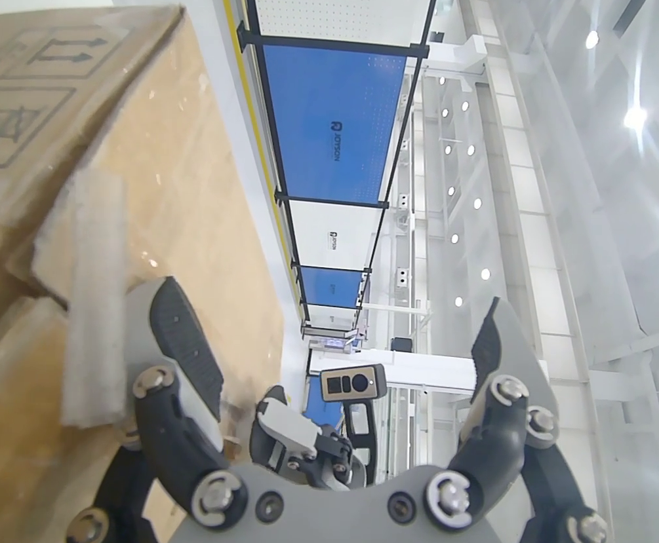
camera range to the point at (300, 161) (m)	2.7
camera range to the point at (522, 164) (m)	6.2
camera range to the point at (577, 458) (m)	4.5
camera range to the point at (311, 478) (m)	0.2
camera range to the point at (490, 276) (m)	6.6
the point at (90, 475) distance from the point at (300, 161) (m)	2.9
